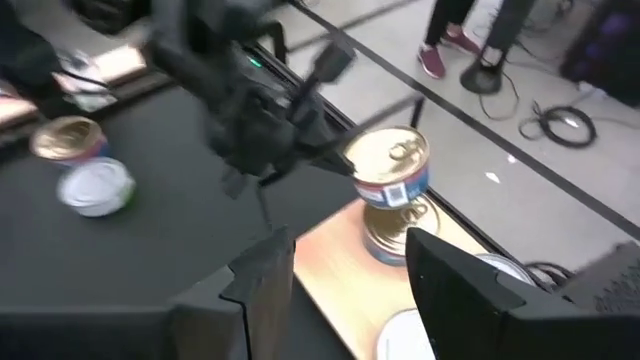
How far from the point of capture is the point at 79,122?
508 millimetres

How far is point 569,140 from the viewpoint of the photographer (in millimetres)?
1634

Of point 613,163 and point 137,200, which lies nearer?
point 137,200

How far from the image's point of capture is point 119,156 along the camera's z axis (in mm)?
524

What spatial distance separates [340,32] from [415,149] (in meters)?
2.18

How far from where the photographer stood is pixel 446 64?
202.9 cm

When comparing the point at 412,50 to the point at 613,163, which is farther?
the point at 412,50

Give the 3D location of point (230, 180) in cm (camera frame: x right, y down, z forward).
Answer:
(-9.0, -0.1, 32.1)

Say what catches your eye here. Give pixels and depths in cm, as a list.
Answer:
- gold-topped can (389,159): 33.4 cm
- white-topped can (406,339): 32.5 cm

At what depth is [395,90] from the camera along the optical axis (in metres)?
1.89

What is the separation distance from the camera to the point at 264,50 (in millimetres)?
671

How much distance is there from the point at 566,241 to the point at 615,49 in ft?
3.73

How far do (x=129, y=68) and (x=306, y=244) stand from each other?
531 mm

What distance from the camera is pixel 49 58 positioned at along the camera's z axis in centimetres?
48.2

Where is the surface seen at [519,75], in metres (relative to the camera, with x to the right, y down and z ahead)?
(1.197, -0.644, 1.948)

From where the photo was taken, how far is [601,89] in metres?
1.83

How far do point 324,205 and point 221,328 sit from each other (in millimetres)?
423

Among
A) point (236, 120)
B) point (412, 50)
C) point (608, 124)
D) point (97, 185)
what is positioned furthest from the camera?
point (412, 50)
